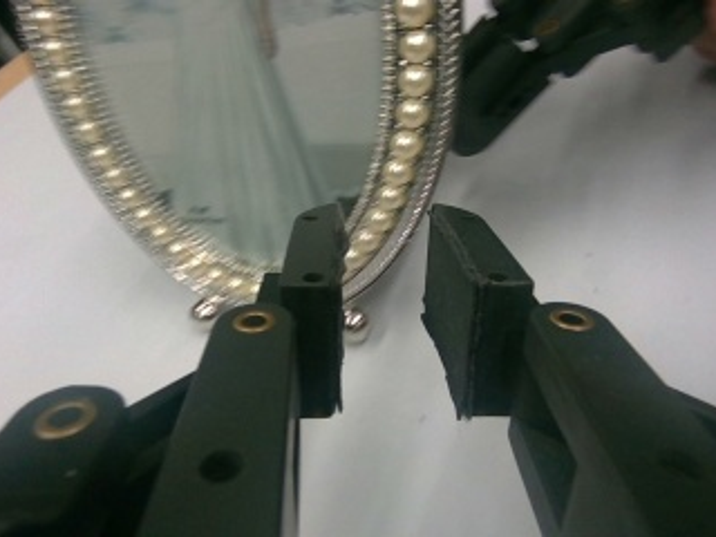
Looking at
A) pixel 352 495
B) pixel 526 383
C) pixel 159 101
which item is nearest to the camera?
pixel 526 383

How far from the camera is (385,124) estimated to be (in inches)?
5.13

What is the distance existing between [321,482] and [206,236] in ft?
0.30

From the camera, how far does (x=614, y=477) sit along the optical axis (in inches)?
2.01

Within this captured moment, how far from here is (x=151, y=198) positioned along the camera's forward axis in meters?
0.17

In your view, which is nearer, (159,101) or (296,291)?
(296,291)

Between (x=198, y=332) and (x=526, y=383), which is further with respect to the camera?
(x=198, y=332)

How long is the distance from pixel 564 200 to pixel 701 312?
0.06 m

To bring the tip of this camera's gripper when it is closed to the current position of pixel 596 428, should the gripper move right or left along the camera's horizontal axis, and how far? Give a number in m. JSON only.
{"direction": "right", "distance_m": 0.018}

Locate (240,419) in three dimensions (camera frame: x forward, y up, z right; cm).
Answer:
(5.7, -1.8, -1.4)

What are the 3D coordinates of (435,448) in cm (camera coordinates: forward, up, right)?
(14.2, -5.3, 2.3)

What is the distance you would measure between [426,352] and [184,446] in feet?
0.38

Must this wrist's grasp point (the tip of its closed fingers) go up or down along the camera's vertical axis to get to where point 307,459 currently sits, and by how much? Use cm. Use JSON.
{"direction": "down", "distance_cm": 5.2}

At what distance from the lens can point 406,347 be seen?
16.4cm

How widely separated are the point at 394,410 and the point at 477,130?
98 millimetres

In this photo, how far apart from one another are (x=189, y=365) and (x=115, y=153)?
80 millimetres

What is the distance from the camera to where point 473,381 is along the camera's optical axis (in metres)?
0.08

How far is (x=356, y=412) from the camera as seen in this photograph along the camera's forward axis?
15.3 cm

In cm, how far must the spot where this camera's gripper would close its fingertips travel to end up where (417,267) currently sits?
7.4

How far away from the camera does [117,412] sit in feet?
0.20

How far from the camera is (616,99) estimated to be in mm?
221

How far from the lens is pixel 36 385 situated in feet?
0.60

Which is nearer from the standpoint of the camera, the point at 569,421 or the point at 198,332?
the point at 569,421

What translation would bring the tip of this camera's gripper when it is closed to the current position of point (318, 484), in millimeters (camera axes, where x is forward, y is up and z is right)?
(29, -57, -21)

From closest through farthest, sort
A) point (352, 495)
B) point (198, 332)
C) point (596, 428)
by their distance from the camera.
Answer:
point (596, 428), point (352, 495), point (198, 332)

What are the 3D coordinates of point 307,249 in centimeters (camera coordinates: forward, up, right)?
(9.1, 0.4, -0.9)
